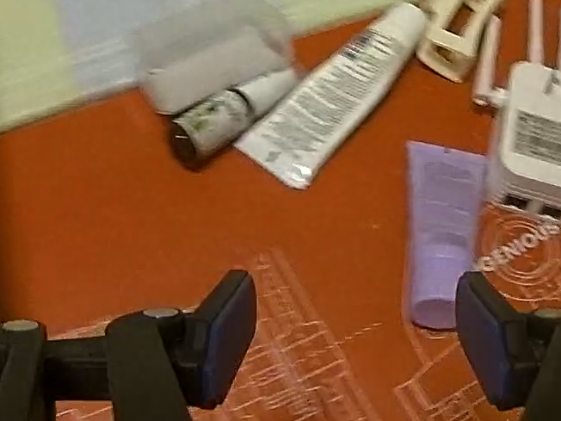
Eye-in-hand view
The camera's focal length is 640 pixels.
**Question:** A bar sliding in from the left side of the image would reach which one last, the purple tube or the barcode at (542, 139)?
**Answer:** the barcode

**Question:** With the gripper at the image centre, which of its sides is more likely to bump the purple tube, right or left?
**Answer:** right

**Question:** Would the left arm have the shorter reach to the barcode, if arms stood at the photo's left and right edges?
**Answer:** no

